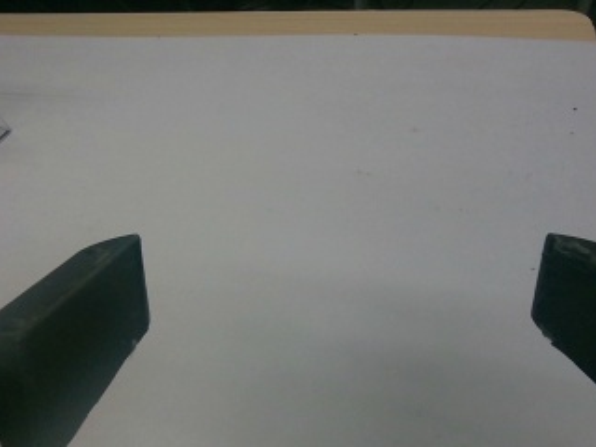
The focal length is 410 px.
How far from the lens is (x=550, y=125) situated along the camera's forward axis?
0.817ft

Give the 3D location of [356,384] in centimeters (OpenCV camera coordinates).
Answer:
(2.5, 6.8, 17.2)

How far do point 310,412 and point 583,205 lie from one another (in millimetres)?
174

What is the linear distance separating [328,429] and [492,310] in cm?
9.0

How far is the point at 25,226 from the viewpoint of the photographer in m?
0.262

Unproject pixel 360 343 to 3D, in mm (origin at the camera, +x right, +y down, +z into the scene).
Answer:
(28, 54, 182)

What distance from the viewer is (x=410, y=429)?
158mm

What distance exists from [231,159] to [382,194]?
105mm

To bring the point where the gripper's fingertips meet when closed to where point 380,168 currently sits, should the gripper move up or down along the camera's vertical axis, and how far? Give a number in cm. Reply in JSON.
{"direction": "up", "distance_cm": 4.0}

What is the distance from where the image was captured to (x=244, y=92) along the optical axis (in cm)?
32.1

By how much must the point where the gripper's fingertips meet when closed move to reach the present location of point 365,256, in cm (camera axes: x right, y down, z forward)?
(2.6, 1.1, 9.8)

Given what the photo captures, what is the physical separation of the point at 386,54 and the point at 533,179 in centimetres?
16.1

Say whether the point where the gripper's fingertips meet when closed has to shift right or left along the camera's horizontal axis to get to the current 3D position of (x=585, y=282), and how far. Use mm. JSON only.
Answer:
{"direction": "right", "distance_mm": 43}

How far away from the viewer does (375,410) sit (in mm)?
164

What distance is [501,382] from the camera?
0.537ft

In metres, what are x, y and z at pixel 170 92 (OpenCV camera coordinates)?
(-0.106, -0.110, 0.338)

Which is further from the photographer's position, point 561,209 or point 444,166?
point 444,166

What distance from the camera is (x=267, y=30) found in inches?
16.61

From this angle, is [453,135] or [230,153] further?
[230,153]

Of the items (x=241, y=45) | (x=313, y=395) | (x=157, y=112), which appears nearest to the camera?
(x=313, y=395)

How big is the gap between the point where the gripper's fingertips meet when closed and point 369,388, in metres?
0.088

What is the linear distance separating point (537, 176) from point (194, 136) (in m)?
0.224

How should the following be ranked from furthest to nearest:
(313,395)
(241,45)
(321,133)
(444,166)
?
(241,45) → (321,133) → (444,166) → (313,395)

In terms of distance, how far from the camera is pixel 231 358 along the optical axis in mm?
186

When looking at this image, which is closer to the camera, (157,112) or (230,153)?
(230,153)

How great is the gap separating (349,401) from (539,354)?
3.23 inches

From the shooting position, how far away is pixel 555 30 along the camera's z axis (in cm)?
35.0
